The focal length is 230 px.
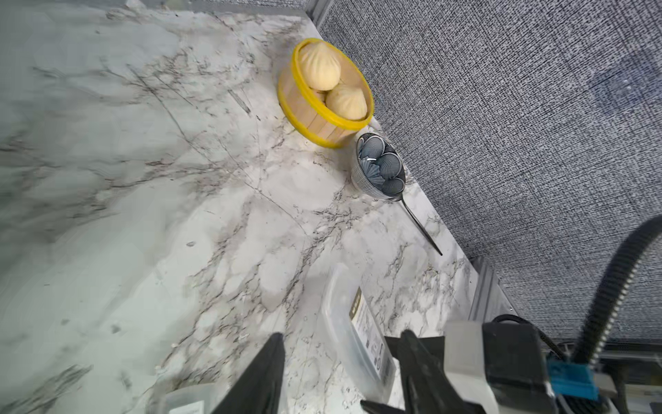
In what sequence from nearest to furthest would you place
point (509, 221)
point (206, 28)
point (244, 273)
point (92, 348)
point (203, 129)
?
point (92, 348) < point (244, 273) < point (203, 129) < point (206, 28) < point (509, 221)

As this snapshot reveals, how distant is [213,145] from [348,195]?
0.214 meters

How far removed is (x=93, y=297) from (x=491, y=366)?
11.00 inches

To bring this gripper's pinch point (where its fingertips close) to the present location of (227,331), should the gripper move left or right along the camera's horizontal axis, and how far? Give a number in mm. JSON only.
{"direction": "left", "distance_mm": 112}

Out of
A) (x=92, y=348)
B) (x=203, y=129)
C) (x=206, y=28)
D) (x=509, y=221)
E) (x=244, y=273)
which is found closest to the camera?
(x=92, y=348)

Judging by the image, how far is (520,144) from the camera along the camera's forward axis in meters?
0.468

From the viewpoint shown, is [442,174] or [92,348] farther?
[442,174]

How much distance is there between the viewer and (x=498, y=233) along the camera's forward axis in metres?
0.570

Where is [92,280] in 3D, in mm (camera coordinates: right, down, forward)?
(-202, 53, 190)

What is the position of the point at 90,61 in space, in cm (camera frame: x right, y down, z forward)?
(-25.4, -14.4, 23.9)

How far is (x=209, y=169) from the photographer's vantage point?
0.275 meters

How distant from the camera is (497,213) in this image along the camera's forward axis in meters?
0.550

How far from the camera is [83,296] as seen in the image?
0.184m

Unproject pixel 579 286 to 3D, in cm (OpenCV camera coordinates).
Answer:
(54.3, 15.8, 51.8)

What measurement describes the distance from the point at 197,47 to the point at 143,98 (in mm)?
115

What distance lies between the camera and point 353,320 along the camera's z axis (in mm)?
147

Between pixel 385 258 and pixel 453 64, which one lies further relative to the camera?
pixel 453 64

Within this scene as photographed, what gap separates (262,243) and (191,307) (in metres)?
0.093

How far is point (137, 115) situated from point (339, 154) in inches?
11.07

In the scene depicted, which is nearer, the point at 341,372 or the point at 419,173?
the point at 341,372

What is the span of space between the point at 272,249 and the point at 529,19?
53.8 cm

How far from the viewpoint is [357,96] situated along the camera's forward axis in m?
0.391

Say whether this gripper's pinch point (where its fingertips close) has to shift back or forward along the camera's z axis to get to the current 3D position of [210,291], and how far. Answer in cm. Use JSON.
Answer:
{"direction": "forward", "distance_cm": 14.1}

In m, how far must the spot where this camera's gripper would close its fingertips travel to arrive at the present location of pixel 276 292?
0.198

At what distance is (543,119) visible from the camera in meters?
0.432

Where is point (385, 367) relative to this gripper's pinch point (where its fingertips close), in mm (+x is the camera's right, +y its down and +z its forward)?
(37, 62, 82)

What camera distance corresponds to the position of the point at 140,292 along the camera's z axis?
0.205 meters
